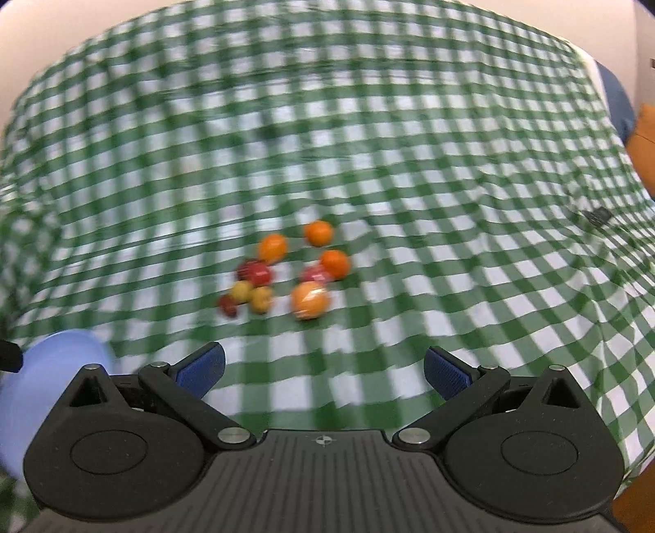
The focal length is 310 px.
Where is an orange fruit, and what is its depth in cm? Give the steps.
Location: (335, 261)
Edge pixels: (324, 251), (346, 273)
Size in pixels = √((346 - 324)² + (273 - 251)²) = 31 px
True size ≈ 3.6 cm
Distance = focal length × true size / size in pixels = 310 × 3.6 / 31 = 36.0 cm
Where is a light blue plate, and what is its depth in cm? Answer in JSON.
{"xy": [80, 350], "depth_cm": 26.2}
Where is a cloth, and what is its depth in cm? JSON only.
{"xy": [453, 139], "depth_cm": 51.5}
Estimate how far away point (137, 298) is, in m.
0.345
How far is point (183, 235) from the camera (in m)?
0.448
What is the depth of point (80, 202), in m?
0.442
